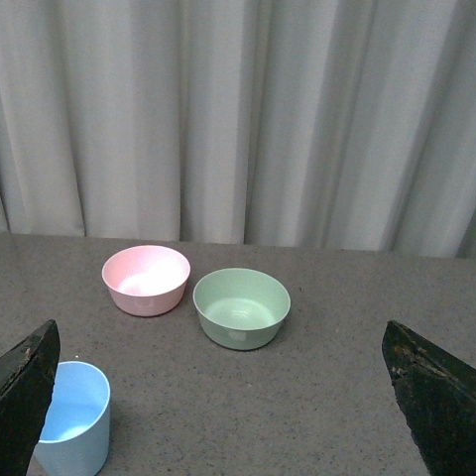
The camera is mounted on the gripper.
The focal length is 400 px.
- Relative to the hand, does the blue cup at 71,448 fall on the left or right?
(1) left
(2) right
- (1) left
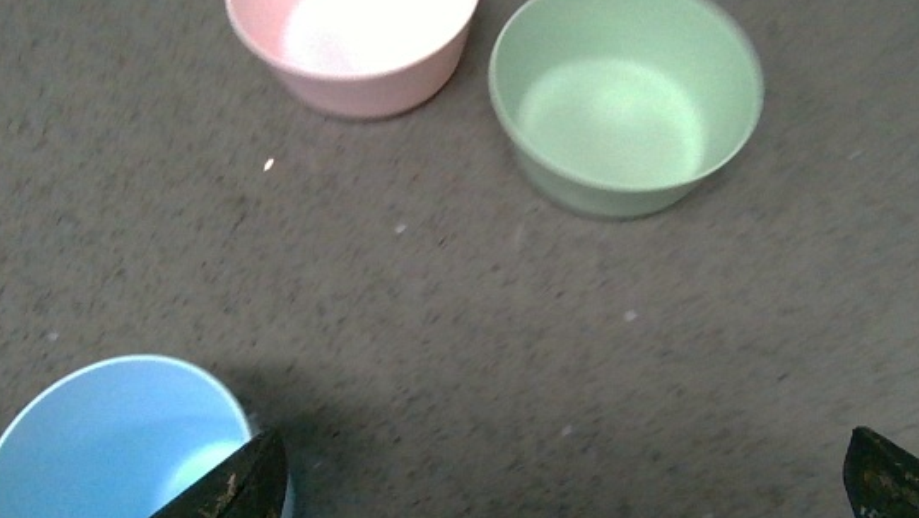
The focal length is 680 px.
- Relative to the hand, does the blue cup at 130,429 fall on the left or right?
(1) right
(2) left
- (2) left
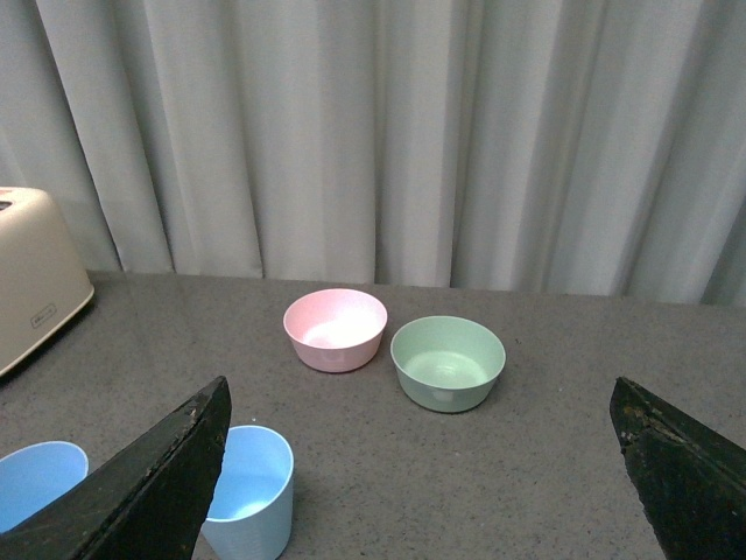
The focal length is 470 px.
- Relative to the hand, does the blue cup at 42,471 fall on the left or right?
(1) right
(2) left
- (2) left
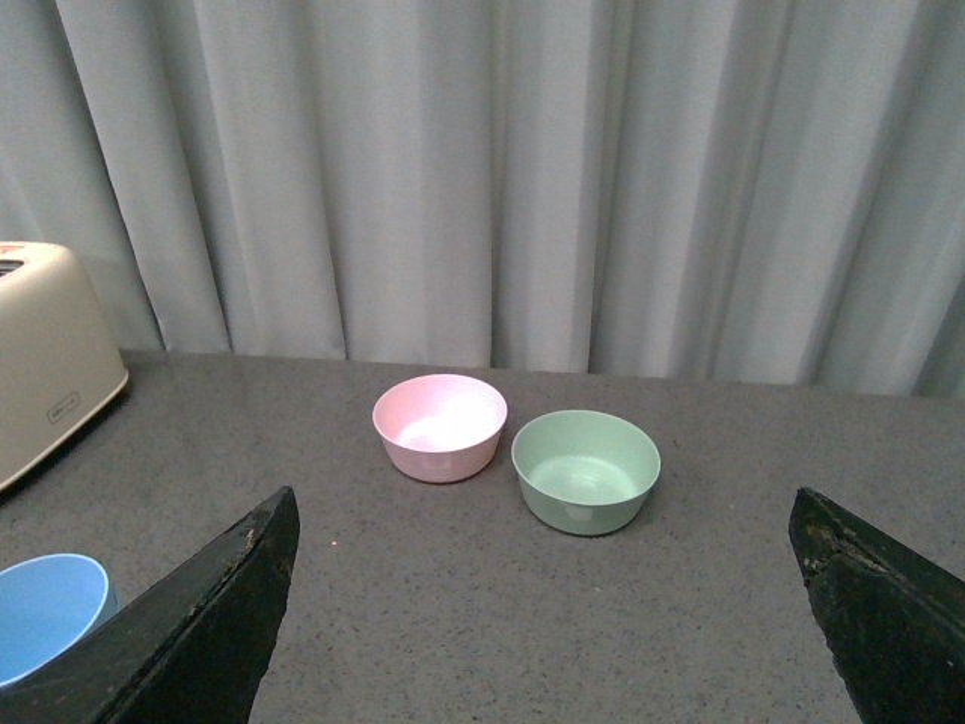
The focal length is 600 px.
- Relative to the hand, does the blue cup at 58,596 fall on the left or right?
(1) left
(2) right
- (1) left
